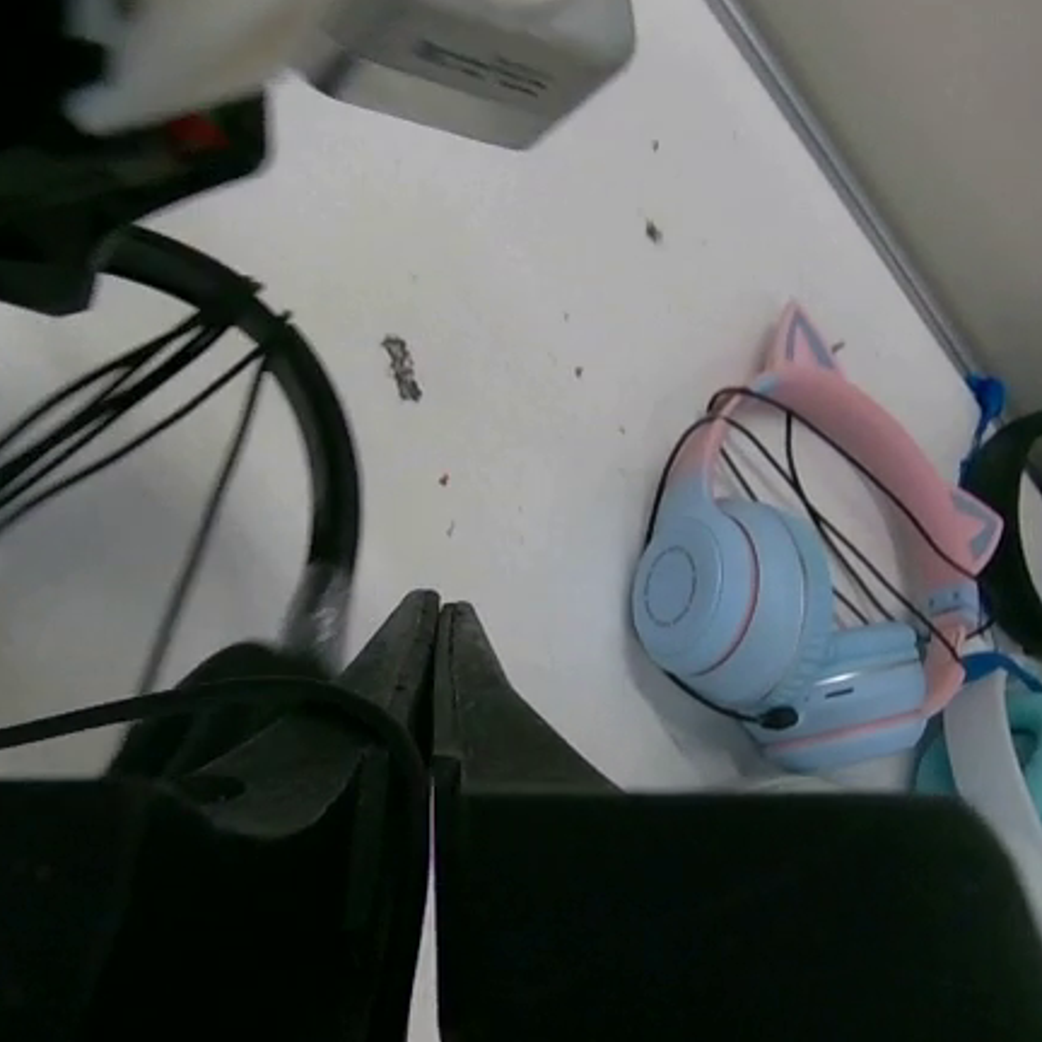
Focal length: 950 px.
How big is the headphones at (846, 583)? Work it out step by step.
True span ~ 17.7 cm
Edge pixels: (678, 446), (964, 679)
Span in the image = sqrt((964 - 678)**2 + (679 - 446)**2) = 369 px
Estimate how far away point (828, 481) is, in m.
0.497
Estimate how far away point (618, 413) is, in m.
0.441
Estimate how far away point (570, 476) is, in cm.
42.1
